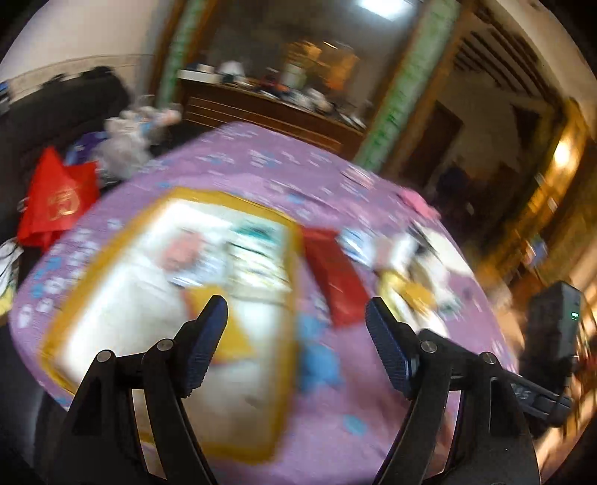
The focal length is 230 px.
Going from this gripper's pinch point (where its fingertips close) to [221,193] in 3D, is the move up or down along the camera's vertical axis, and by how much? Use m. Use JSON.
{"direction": "up", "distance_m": 0.106}

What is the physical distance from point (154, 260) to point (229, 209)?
0.437ft

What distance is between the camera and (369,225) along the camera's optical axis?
0.493m

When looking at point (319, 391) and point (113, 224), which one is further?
point (113, 224)

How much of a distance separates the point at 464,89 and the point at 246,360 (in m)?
5.371

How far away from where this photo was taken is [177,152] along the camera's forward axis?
1.337ft

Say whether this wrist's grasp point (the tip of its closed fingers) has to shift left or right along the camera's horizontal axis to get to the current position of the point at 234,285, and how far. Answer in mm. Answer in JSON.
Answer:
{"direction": "left", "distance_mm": 60}

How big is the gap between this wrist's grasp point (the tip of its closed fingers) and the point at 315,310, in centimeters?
14.6

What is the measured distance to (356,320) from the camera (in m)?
0.266

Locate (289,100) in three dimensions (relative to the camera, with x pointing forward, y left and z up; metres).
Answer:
(1.114, 0.037, 0.810)

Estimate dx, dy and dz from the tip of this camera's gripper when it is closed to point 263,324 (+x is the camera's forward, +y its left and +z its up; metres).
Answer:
(0.081, 0.031, -0.042)

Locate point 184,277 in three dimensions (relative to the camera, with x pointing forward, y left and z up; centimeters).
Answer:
(20.9, 11.1, -3.3)

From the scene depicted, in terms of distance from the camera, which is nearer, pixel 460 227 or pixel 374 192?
pixel 374 192

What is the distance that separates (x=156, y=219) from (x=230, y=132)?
1.553 feet

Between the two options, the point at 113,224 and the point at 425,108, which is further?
the point at 425,108

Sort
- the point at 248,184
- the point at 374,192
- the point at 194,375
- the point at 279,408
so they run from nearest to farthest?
the point at 194,375, the point at 279,408, the point at 248,184, the point at 374,192

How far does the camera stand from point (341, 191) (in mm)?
581

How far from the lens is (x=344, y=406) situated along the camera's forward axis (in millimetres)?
179

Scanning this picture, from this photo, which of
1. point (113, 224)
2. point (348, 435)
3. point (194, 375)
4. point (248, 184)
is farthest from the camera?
point (248, 184)

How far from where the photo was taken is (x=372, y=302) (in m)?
0.104

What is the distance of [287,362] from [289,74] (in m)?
1.519

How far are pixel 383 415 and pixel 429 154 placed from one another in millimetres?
4927

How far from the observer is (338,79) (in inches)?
45.72

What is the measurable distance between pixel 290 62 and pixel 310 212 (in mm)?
1276

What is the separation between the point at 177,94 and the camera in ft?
3.554

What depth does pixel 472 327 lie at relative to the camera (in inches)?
13.93

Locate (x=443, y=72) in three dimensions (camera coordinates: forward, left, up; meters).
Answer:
(0.907, -0.917, 1.068)
